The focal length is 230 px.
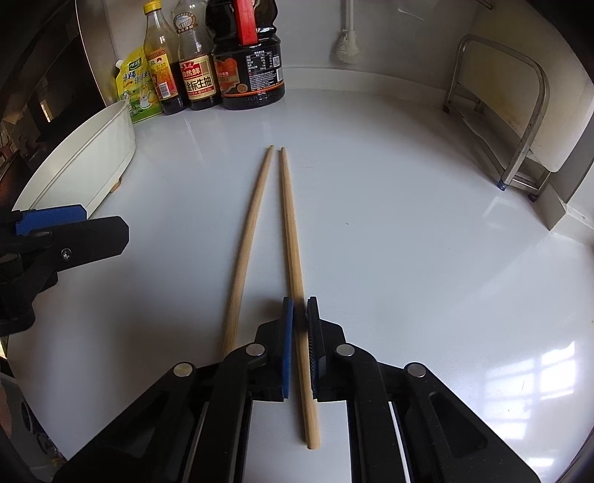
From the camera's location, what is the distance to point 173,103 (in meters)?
0.302

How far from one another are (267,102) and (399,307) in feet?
1.031

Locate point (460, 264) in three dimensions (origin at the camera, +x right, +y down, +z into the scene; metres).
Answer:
(0.121, 0.008, 0.139)

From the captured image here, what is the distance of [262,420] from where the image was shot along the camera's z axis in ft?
0.319

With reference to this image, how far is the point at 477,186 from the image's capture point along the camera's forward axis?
183 millimetres

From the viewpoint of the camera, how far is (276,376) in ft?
0.231

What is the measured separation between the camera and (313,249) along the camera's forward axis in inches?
5.98

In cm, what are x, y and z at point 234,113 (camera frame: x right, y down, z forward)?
(-9.4, -20.4, 28.0)

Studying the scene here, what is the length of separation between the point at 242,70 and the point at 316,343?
0.324 meters

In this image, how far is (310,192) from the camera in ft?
0.589

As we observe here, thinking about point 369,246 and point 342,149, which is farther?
point 342,149

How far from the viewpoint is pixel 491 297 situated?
0.403ft

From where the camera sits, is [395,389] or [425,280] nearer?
[395,389]

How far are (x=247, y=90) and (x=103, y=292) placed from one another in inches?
11.81

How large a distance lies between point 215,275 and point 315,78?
0.360m

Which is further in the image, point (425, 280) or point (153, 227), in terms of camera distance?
point (153, 227)

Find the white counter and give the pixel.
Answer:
(409, 223)

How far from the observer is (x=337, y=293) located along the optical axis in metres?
0.135
